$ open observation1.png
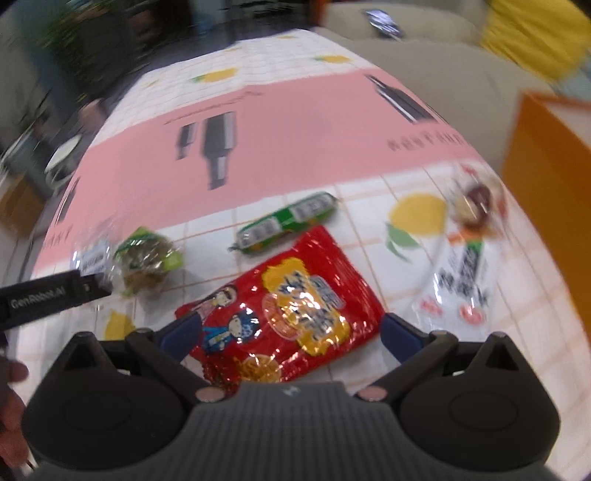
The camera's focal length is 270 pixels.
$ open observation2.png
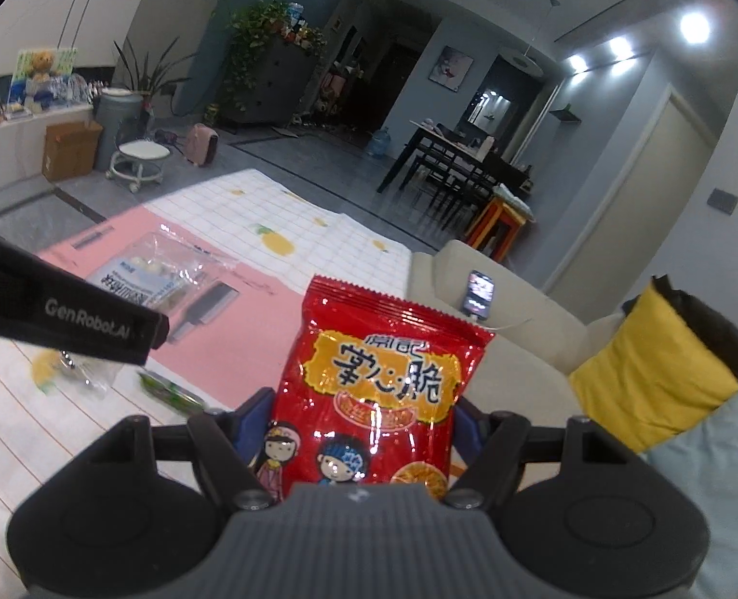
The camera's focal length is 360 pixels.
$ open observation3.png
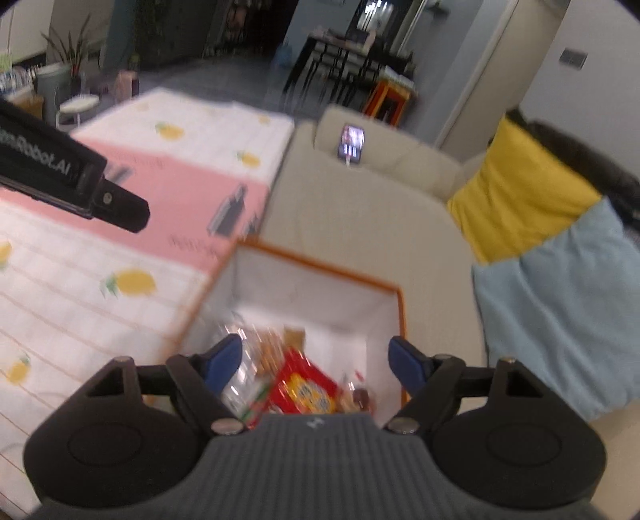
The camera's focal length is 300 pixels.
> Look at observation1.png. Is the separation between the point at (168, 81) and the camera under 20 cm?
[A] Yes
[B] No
[B]
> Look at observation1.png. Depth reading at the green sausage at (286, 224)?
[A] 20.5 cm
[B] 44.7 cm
[A]
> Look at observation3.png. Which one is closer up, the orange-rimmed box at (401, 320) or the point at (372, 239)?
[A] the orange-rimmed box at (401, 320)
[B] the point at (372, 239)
[A]
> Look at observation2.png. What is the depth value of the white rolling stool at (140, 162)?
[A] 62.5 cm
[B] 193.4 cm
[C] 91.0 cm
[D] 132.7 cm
[D]
